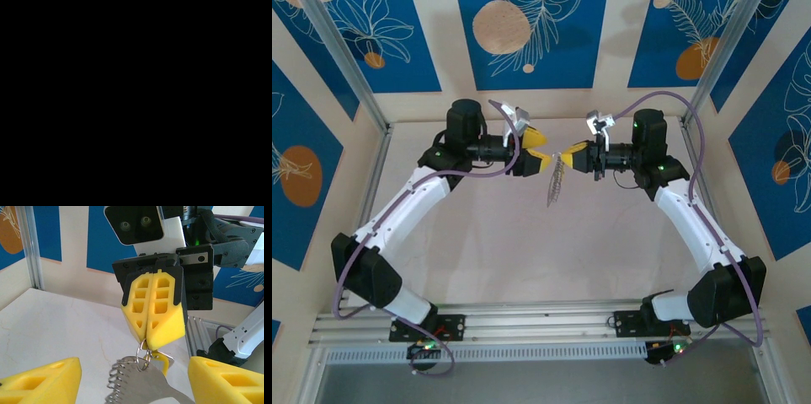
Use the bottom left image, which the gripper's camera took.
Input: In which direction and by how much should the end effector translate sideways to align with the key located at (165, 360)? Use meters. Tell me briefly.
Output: I'd say 0.025 m to the right.
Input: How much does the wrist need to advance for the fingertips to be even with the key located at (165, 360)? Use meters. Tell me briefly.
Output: 0.031 m forward.
